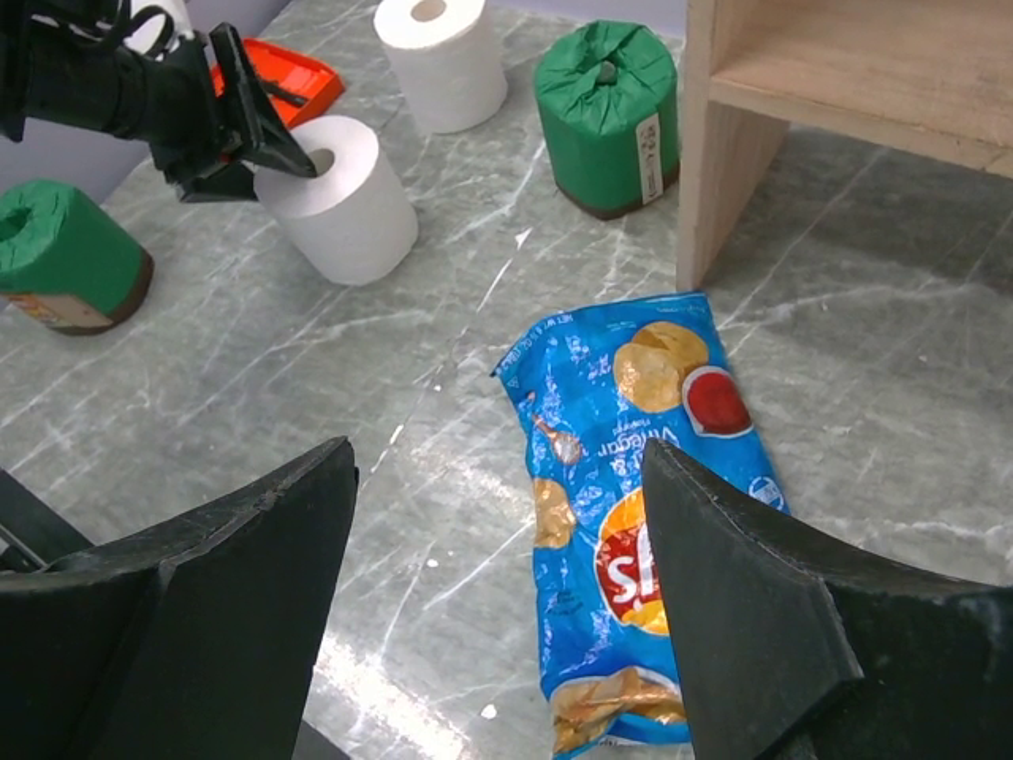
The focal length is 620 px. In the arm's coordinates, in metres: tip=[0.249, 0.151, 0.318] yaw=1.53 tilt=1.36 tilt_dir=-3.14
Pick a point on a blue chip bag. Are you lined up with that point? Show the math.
Blue chip bag: pixel (599, 379)
Going straight down, the gripper lands at: (611, 608)
Gap right in the picture: about 0.003 m
Gap up in the picture: about 0.153 m
Picture right, in the arm's axes = (cos(yaw), sin(yaw)) = (cos(1.53), sin(1.53)) = (0.041, 0.999)
Picture up, in the arm's axes = (-sin(yaw), cos(yaw)) = (-0.999, 0.041)
Move = gap right * picture right + gap up * picture up = 0.003 * (0.041, 0.999) + 0.153 * (-0.999, 0.041) = (-0.153, 0.009) m
Target = tip + move = (0.249, 0.151) + (-0.153, 0.009) = (0.096, 0.160) m
Length of the move = sqrt((-0.153)^2 + 0.009^2) = 0.153 m
Lined up (within 0.02 m)? 0.153 >= 0.02, so no
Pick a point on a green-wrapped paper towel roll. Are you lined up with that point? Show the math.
Green-wrapped paper towel roll: pixel (607, 79)
Going straight down, the gripper lands at: (611, 608)
Gap right in the picture: about 0.031 m
Gap up in the picture: about 0.369 m
Picture right, in the arm's axes = (cos(yaw), sin(yaw)) = (cos(1.53), sin(1.53)) = (0.041, 0.999)
Picture up, in the arm's axes = (-sin(yaw), cos(yaw)) = (-0.999, 0.041)
Move = gap right * picture right + gap up * picture up = 0.031 * (0.041, 0.999) + 0.369 * (-0.999, 0.041) = (-0.367, 0.046) m
Target = tip + move = (0.249, 0.151) + (-0.367, 0.046) = (-0.118, 0.197) m
Length of the move = sqrt((-0.367)^2 + 0.046^2) = 0.370 m
Lined up (within 0.02 m)? 0.370 >= 0.02, so no
